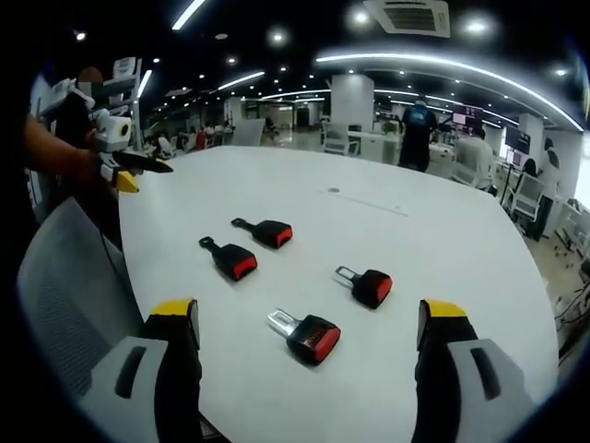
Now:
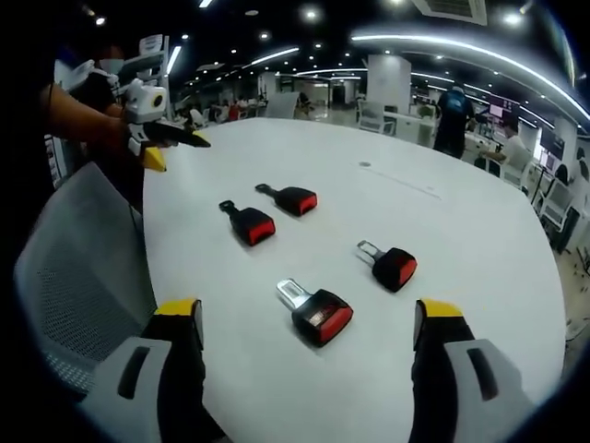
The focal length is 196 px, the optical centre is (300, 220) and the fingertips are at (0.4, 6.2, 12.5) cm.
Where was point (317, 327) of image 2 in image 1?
[312, 348]
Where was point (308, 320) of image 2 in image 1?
[302, 343]
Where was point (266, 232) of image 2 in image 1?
[249, 267]
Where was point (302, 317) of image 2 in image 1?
[296, 341]
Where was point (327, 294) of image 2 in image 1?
[315, 319]
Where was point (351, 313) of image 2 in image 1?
[339, 332]
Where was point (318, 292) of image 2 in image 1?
[307, 317]
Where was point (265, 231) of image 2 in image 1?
[247, 266]
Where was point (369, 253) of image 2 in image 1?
[347, 277]
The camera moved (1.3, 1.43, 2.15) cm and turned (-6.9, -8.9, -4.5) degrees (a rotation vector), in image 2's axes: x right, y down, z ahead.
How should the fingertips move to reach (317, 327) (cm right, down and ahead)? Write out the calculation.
Match in image 1: (312, 348)
Lens distortion: too large to triangulate
Depth ≈ 16.1 cm
Right of the camera ≈ 1.6 cm
Down from the camera ≈ 9.9 cm
Offset = (right, down, depth) - fingertips = (1.6, 9.9, 16.1) - (0.4, 6.2, 12.5) = (1.2, 3.7, 3.6) cm
Would closing now pinch that exact spot? no
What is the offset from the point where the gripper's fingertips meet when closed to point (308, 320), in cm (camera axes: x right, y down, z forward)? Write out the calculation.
Match in image 1: (302, 343)
Lens distortion: too large to triangulate
Depth ≈ 16.8 cm
Right of the camera ≈ 0.7 cm
Down from the camera ≈ 9.5 cm
Offset = (right, down, depth) - fingertips = (0.7, 9.5, 16.8) - (0.4, 6.2, 12.5) = (0.3, 3.3, 4.3) cm
Would closing now pinch that exact spot? no
